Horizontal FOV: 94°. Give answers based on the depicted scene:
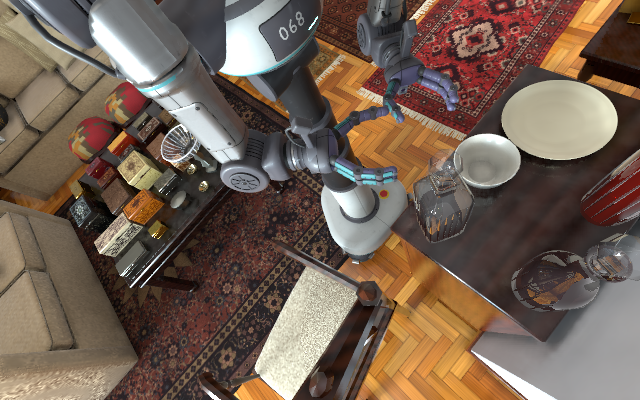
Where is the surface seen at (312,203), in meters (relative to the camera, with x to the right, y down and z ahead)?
(-0.044, 0.021, 1.768)

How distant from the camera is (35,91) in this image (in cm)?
236.0

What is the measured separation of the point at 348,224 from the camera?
1374mm

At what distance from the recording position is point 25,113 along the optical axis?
90.40 inches

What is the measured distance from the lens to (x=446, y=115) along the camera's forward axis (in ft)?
5.584

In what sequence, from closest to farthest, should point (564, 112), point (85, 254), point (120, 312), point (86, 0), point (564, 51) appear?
1. point (86, 0)
2. point (564, 112)
3. point (564, 51)
4. point (120, 312)
5. point (85, 254)

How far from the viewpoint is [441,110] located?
5.655 feet

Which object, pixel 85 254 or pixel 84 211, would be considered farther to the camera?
pixel 85 254

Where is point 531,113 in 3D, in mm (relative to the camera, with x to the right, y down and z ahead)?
(469, -192, 665)

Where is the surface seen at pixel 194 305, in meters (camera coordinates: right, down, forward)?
(-0.740, 0.622, 1.767)

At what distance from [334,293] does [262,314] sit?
73.3cm

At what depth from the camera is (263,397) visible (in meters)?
1.463

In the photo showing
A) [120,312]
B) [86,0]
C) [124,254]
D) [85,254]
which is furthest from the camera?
[85,254]

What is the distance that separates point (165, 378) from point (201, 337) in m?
0.289

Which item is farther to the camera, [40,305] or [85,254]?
[85,254]

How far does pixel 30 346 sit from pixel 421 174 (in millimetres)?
2137

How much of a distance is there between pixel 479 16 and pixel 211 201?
1.963m

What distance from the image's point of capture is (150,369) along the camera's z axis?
1705 millimetres

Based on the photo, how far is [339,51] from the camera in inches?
85.14

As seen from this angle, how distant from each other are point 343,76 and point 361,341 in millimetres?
1971

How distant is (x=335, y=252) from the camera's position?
63.48 inches

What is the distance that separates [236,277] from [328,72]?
150.6 centimetres
